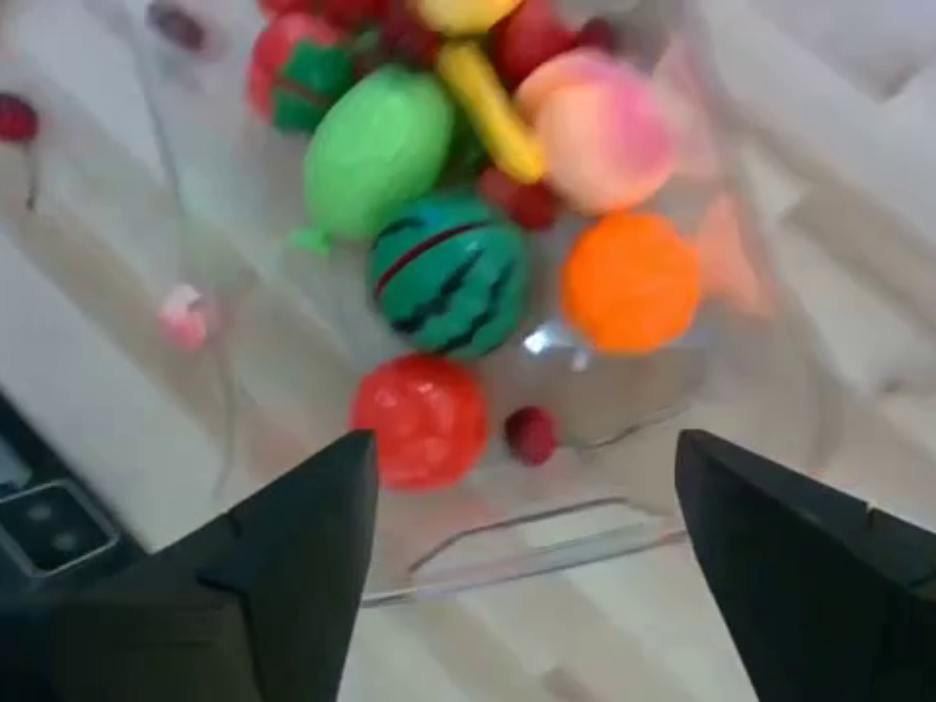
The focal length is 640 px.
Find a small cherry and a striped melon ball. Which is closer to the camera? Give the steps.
Small cherry: at (531, 433), depth ≈ 24.8 cm
Striped melon ball: at (451, 270), depth ≈ 20.9 cm
Compare the depths: 20.9 < 24.8
Closer: striped melon ball
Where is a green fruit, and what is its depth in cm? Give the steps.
Location: (375, 145)
Endpoints: (307, 206), (445, 94)
Size in pixels = √((445 − 307)² + (206 − 94)²) = 178 px
True size ≈ 6.7 cm
Distance from the camera = focal length × true size ÷ size in pixels = 640 × 6.7 ÷ 178 = 24.1 cm
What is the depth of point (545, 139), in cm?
22.1
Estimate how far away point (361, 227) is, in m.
0.244
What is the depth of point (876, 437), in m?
0.243
